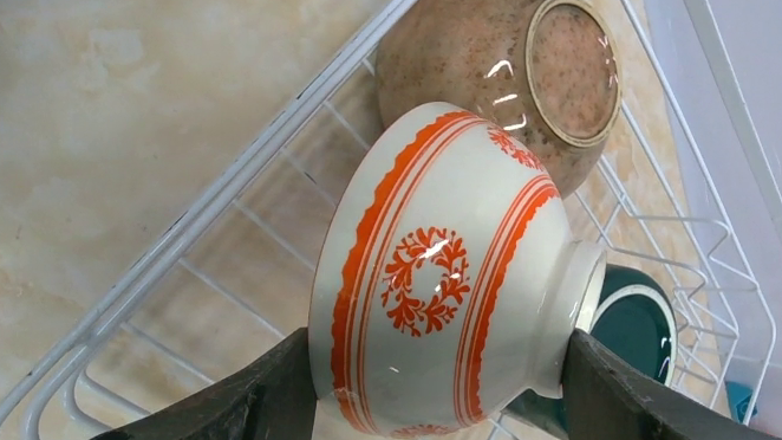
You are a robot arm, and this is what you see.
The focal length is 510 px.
Suppose a sheet of paper hides the photo's left half. Would most of the dark green mug be hidden? no
Looking at this photo's reflection in a mirror, which side of the picture is the dark green mug on, right or left? left
